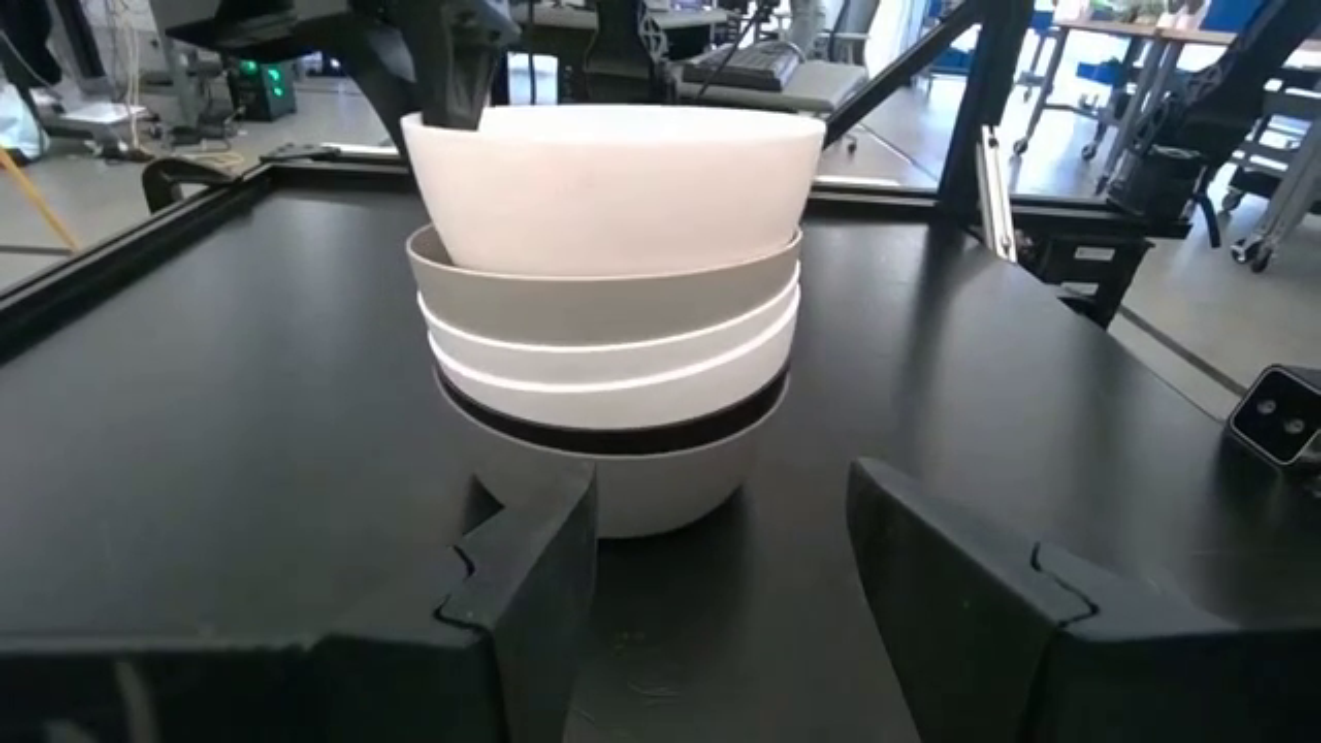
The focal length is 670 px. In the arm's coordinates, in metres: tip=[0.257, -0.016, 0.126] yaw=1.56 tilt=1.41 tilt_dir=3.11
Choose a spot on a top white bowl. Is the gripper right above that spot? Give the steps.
Top white bowl: at (589, 188)
Spot straight below the gripper: below the image
Error right in the image ≈ -0.033 m
Error up in the image ≈ 0.105 m
Image right, in the arm's axes = (cos(yaw), sin(yaw)) = (cos(1.56), sin(1.56)) = (0.011, 1.000)
Image up, in the arm's axes = (-sin(yaw), cos(yaw)) = (-1.000, 0.011)
Move = error right * image right + error up * image up = -0.033 * (0.011, 1.000) + 0.105 * (-1.000, 0.011) = (-0.105, -0.032) m
Target = tip + move = (0.257, -0.016) + (-0.105, -0.032) = (0.152, -0.048) m
Length of the move = sqrt((-0.105)^2 + (-0.032)^2) = 0.110 m
Lined up (within 0.02 m)? 0.110 >= 0.02, so no
